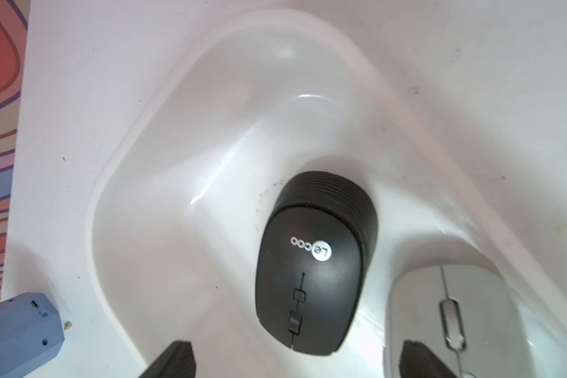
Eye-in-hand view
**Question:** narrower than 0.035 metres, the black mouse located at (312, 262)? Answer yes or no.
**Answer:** No

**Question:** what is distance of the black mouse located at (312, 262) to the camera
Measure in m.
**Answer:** Approx. 0.148 metres

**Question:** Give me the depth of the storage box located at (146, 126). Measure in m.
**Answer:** Approx. 0.134 metres

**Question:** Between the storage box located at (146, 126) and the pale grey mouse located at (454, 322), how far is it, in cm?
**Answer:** Approx. 16.1 centimetres

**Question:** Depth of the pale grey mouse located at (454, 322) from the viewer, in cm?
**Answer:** Approx. 12.9 centimetres

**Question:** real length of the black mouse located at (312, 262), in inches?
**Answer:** Approx. 3.7 inches

